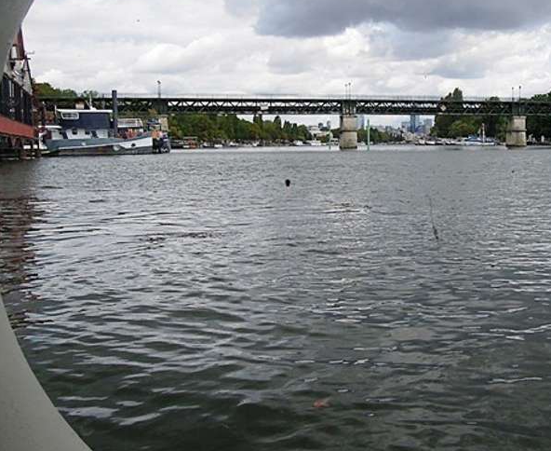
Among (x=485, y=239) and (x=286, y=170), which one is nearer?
(x=485, y=239)

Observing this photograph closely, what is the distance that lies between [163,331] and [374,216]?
11.8 metres

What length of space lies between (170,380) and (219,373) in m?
0.43

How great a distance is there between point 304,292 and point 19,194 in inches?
873

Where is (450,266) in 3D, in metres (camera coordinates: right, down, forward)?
(2.97, 0.69, 10.72)

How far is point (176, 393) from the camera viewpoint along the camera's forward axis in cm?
555

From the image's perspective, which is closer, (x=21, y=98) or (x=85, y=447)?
(x=85, y=447)

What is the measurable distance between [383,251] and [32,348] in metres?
7.20

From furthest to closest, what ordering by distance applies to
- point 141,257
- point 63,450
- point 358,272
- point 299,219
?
point 299,219, point 141,257, point 358,272, point 63,450

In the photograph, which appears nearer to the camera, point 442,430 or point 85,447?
point 85,447

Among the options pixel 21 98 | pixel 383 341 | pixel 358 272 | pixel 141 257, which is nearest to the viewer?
pixel 383 341

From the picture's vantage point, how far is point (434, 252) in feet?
39.4

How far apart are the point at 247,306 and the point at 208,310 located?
1.69 ft

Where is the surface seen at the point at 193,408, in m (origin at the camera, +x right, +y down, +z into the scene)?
(-0.63, 1.42, 5.24)

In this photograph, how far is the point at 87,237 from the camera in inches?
592

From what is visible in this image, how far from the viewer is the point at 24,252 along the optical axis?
12.9 m

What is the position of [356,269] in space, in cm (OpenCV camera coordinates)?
(134, 73, 1065)

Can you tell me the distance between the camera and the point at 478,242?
1321 cm

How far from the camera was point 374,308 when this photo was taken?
813 cm

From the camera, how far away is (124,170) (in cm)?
5421

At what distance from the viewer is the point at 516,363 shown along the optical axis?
19.2 feet

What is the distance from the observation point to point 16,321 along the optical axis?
7.89 m

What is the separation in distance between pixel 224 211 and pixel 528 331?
14363 mm
